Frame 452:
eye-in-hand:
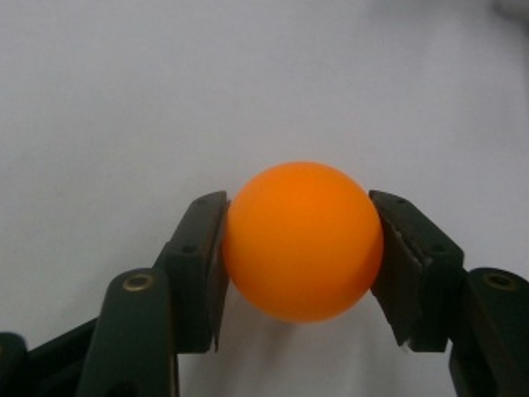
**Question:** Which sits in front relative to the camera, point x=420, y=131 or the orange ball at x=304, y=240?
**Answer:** The orange ball at x=304, y=240.

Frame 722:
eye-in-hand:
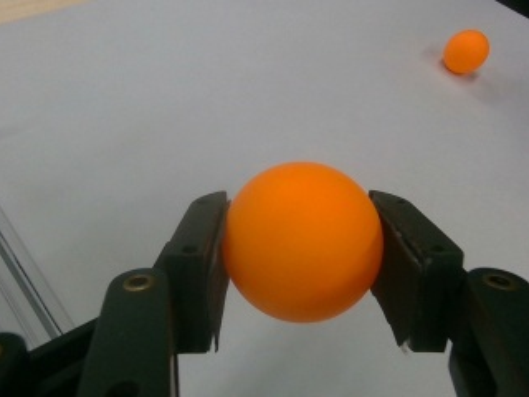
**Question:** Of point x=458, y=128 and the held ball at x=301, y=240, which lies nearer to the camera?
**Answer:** The held ball at x=301, y=240.

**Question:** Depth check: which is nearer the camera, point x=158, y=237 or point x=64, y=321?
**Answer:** Point x=64, y=321.

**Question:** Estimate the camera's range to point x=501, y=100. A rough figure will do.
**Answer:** 35cm.

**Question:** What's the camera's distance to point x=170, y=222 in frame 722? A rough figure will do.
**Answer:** 22cm.

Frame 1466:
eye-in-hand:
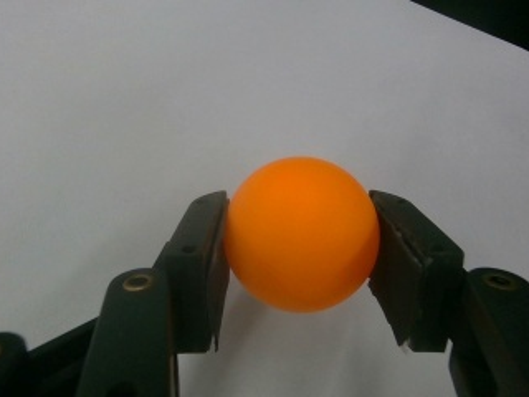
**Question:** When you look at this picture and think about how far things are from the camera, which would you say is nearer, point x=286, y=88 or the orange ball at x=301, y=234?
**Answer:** The orange ball at x=301, y=234.

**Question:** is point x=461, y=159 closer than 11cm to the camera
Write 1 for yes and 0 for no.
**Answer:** 0

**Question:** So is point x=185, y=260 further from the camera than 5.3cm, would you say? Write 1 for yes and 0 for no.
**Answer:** 1

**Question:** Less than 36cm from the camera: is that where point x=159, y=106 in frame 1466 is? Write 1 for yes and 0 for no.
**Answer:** 1

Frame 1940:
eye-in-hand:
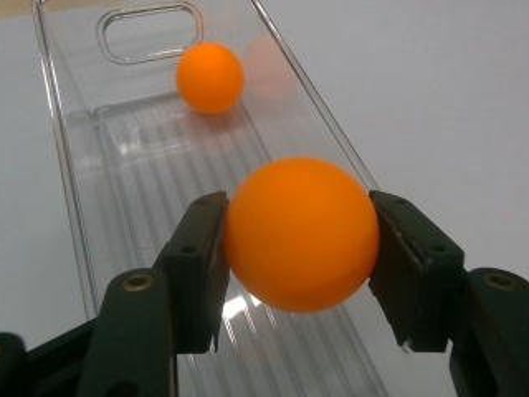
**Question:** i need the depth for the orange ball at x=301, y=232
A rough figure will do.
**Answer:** 7cm.

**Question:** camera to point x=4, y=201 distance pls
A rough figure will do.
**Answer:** 19cm.

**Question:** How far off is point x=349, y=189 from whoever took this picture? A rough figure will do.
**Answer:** 8cm.

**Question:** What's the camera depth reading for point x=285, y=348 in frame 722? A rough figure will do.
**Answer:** 19cm.

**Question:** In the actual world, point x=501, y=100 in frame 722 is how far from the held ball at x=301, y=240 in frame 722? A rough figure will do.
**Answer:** 38cm.

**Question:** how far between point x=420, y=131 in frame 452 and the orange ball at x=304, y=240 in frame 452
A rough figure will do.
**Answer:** 14cm.

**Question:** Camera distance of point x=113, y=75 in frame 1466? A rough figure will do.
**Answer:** 18cm.

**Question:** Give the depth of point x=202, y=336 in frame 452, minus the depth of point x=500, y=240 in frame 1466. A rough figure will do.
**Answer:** -9cm.

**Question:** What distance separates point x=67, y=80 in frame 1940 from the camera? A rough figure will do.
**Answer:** 23cm.

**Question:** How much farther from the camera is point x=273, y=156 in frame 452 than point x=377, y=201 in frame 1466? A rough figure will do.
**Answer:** 6cm.

